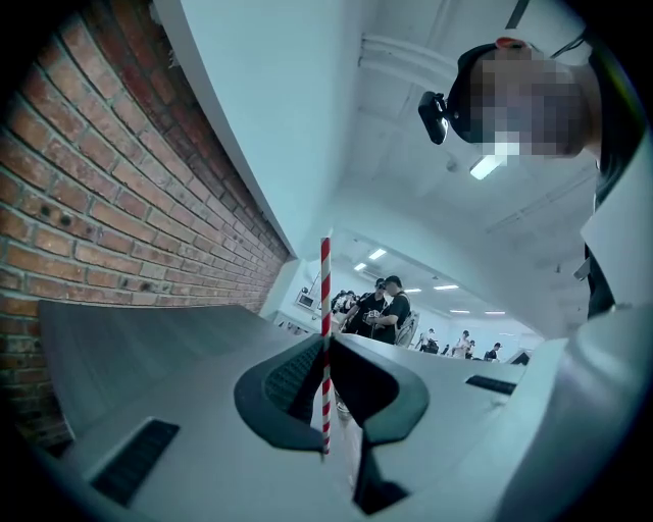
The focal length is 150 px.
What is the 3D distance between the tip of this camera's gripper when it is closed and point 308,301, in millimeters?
3398

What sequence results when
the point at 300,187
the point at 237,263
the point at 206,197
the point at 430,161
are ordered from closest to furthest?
1. the point at 206,197
2. the point at 237,263
3. the point at 300,187
4. the point at 430,161

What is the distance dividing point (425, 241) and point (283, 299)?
7.911ft

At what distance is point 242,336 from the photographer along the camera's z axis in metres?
0.713

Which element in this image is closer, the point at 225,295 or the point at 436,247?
the point at 225,295

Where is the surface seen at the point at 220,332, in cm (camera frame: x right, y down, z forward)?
(-51.8, 35.7, 62.5)

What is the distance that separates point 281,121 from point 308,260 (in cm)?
190.9

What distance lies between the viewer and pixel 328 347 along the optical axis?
0.325 ft

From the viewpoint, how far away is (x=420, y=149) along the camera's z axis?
1.636 metres

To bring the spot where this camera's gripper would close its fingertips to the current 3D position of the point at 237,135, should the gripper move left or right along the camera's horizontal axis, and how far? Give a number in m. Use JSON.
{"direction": "left", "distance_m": 0.311}

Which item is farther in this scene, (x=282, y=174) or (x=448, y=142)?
(x=448, y=142)

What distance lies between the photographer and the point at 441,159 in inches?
61.79

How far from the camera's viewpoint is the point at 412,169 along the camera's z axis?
2.028 m

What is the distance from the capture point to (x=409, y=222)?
2371 mm

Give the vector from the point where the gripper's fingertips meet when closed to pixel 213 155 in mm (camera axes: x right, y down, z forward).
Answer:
(-459, -470, 353)

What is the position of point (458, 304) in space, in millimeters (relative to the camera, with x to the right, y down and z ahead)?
(5319, 1812, 5029)

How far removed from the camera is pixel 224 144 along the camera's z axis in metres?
0.432

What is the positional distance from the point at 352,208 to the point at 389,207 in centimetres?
63.8

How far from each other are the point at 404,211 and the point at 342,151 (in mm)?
1439

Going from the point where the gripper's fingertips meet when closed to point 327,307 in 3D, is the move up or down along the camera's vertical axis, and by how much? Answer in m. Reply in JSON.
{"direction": "up", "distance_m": 0.020}

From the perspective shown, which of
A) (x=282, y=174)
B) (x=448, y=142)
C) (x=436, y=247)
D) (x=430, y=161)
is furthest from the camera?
(x=436, y=247)

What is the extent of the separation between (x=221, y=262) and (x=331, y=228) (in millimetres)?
1644

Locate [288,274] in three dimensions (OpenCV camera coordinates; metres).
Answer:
(-0.524, 0.202, 2.028)

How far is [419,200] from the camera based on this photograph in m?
2.477

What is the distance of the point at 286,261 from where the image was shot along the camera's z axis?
81.03 inches

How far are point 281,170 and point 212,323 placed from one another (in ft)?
2.924

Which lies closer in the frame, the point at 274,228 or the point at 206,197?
the point at 206,197
